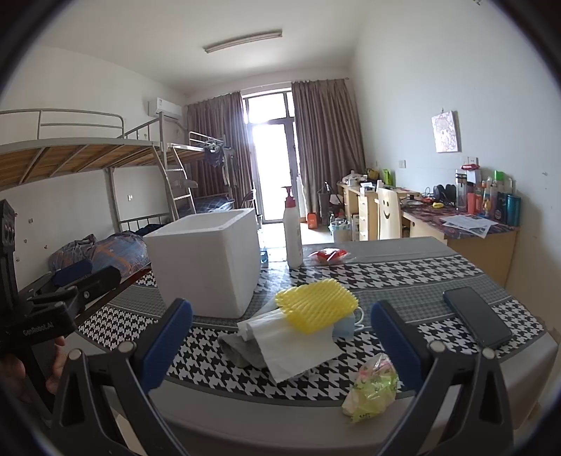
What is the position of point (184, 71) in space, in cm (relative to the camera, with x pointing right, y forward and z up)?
(-168.7, 260.1, 292.1)

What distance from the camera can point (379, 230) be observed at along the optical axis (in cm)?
145.0

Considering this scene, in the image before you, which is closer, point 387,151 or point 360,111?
point 387,151

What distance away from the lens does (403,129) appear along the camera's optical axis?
177.3cm

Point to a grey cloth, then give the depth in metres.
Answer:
(242, 351), 0.237 metres

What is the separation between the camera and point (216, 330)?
1.058 ft

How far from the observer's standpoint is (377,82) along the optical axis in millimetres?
2032

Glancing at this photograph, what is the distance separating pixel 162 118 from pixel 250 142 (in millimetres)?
2234

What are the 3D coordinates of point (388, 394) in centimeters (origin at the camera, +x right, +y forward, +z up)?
(10.1, 14.2, -14.6)

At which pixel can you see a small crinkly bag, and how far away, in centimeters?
(373,389), 15.7 centimeters

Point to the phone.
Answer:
(477,316)

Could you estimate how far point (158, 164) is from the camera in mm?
1725

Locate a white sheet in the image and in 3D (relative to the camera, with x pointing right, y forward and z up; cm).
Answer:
(295, 344), at (1.6, 22.3, -12.0)

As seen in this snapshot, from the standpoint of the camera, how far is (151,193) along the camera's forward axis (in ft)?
9.469

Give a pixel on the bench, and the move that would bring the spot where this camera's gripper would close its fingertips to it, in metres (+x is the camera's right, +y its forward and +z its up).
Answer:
(403, 281), offset (0.255, 0.262, -0.052)

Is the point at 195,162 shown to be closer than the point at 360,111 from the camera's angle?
No

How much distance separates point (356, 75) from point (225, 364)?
414.6 centimetres

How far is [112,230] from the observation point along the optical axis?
2.092 m

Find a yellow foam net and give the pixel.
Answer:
(316, 305)

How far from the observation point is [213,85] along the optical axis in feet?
11.190

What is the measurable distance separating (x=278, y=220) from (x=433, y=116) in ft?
11.080

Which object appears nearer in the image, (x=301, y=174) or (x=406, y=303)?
(x=406, y=303)

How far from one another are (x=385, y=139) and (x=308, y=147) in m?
1.573
